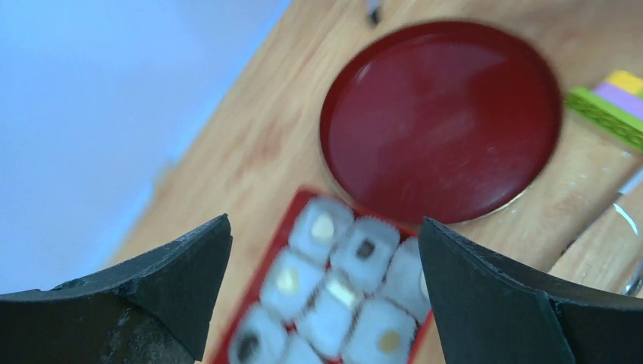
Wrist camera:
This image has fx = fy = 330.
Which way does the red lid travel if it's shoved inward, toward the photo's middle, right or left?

Left.

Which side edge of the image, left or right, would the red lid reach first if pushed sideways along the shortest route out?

Right.

